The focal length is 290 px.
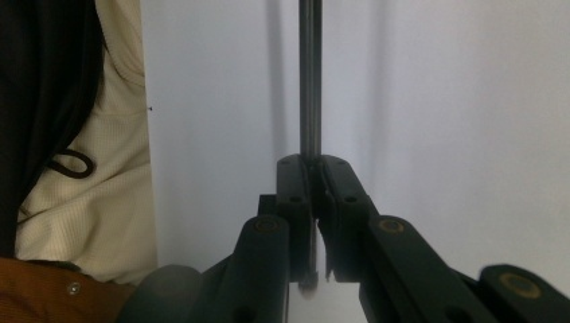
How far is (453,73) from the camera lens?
0.486 ft

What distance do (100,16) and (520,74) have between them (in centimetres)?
30.1

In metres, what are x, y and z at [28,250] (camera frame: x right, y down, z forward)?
(-0.187, 0.066, 0.212)

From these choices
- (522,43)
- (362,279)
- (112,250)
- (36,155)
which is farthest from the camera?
(112,250)

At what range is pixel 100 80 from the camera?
0.248 meters

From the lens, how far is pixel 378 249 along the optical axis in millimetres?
63

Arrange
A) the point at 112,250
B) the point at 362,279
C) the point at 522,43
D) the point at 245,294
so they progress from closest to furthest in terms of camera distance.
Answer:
the point at 245,294, the point at 362,279, the point at 522,43, the point at 112,250

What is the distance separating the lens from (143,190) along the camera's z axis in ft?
0.849

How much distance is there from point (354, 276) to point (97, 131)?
0.251 meters

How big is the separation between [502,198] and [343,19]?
0.416 feet

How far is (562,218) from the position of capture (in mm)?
155

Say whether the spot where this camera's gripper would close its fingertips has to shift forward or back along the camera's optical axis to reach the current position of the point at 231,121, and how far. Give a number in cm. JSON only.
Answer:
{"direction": "forward", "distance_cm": 4.7}

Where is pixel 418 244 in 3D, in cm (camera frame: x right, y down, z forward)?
(2.9, 1.8, 6.3)

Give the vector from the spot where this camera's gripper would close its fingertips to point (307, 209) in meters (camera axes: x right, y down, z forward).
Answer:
(-0.003, 0.006, -0.036)

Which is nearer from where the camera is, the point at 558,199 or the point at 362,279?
the point at 362,279

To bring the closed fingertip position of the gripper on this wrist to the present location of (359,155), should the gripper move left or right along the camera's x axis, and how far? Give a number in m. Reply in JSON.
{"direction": "right", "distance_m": 0.032}

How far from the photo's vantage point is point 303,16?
7.6 centimetres

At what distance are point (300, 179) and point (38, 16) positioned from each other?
0.793 feet

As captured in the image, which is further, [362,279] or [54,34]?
[54,34]

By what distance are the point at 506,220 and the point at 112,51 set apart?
309 mm

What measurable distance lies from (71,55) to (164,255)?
0.173m

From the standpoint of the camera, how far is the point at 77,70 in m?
0.228

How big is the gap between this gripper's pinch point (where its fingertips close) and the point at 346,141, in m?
0.053

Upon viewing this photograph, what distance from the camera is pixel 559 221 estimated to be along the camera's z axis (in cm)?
15.5

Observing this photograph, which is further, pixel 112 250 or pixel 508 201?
pixel 112 250

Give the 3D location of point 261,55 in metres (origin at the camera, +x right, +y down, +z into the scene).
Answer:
(-0.012, -0.055, 0.153)

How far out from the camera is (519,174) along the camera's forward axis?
6.03 inches
